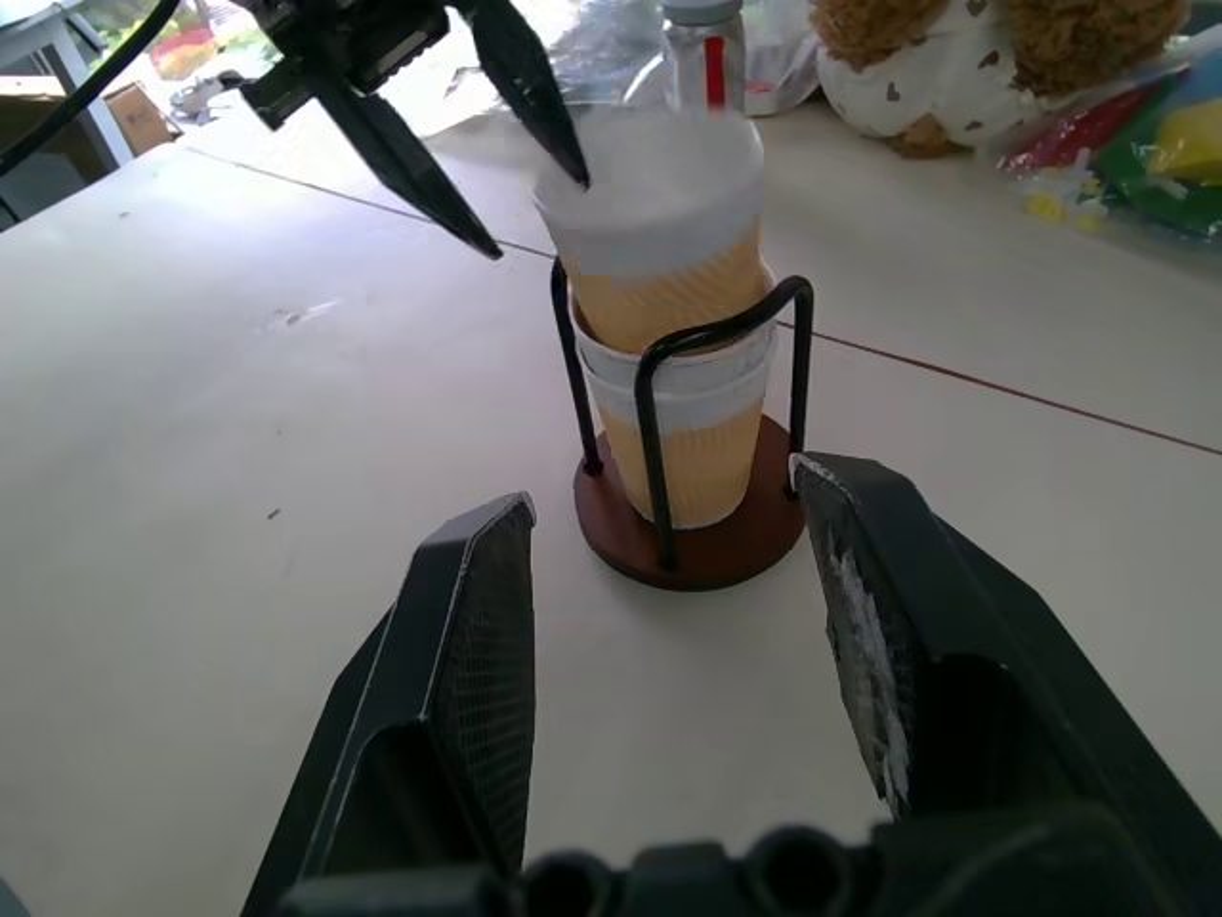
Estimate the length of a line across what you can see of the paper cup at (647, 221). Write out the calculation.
Actual span ≈ 5.9 cm
Edges: (560, 257), (760, 176)
Span in the image = √((760 − 560)² + (257 − 176)²) = 216 px
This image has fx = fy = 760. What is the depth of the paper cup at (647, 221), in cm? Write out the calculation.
Depth = focal length × actual span / span in the image = 760 × 5.9 / 216 = 20.8 cm
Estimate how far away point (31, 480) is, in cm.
36.7
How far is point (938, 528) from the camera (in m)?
0.072
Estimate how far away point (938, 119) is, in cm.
47.2
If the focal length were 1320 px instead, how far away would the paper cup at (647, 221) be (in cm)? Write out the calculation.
Depth = focal length × actual span / span in the image = 1320 × 5.9 / 216 = 36.1 cm
